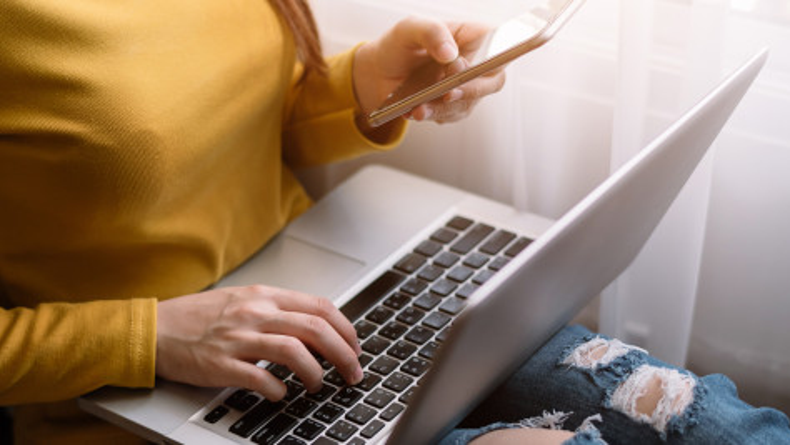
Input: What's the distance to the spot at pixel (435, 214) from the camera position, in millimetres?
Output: The camera is separated from the spot at pixel (435, 214) by 1266 millimetres.
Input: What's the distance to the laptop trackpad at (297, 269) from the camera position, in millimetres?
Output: The camera is separated from the laptop trackpad at (297, 269) by 1217 millimetres.
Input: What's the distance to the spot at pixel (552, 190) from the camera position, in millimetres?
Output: The camera is separated from the spot at pixel (552, 190) by 1282 millimetres.
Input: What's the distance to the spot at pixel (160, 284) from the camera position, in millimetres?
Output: The camera is separated from the spot at pixel (160, 284) by 1158 millimetres.
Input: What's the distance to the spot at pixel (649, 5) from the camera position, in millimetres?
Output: The camera is separated from the spot at pixel (649, 5) by 1137 millimetres.
